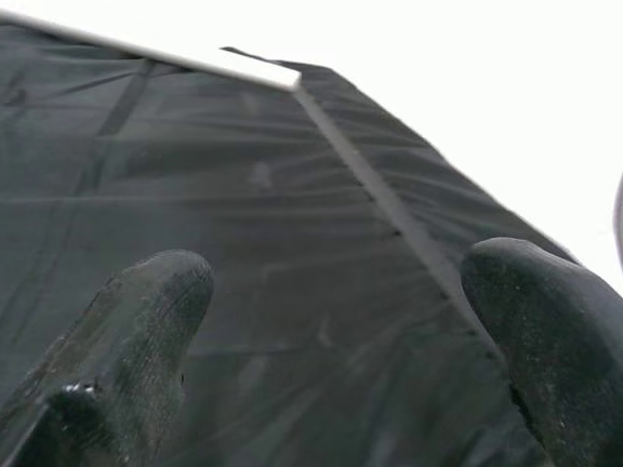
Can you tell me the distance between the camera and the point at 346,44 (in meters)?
0.641

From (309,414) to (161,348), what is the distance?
0.360ft

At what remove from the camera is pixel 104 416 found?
0.191ft

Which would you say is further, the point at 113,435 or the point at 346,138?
the point at 346,138

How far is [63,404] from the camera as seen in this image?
2.19 inches

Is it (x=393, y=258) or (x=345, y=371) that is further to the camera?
(x=393, y=258)

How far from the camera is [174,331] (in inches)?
3.05

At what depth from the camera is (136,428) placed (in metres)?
0.066

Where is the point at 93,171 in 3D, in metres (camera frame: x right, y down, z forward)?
(-0.129, -0.037, 0.254)

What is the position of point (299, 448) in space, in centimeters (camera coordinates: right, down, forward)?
(-0.5, 7.6, 15.7)

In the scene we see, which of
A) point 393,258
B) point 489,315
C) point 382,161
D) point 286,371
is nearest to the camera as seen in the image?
point 489,315

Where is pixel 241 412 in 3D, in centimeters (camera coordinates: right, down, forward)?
(-2.6, 6.6, 16.3)

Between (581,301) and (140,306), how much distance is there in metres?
0.068

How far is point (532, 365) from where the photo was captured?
0.078 m

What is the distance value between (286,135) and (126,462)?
325mm

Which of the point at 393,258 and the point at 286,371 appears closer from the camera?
the point at 286,371

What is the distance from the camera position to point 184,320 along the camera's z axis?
8.2 cm

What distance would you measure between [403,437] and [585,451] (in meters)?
0.106

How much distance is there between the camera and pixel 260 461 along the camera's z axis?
5.91 inches

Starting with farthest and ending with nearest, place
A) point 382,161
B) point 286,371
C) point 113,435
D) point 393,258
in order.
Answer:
point 382,161, point 393,258, point 286,371, point 113,435

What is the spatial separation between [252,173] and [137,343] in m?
0.242

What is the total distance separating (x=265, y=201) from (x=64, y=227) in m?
0.112

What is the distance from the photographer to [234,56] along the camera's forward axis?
0.505 metres
